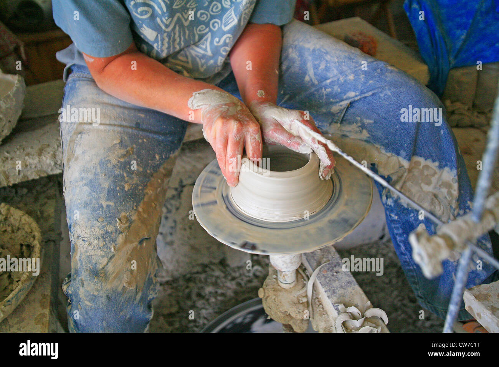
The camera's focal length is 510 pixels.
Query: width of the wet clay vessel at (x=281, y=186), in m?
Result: 0.156
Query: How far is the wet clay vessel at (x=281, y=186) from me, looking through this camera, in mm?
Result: 763
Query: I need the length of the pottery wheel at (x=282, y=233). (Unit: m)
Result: 0.267
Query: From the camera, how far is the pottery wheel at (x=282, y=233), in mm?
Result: 772
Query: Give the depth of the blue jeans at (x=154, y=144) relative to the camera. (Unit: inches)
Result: 34.5
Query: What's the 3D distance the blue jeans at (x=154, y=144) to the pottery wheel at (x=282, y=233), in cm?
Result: 27.9
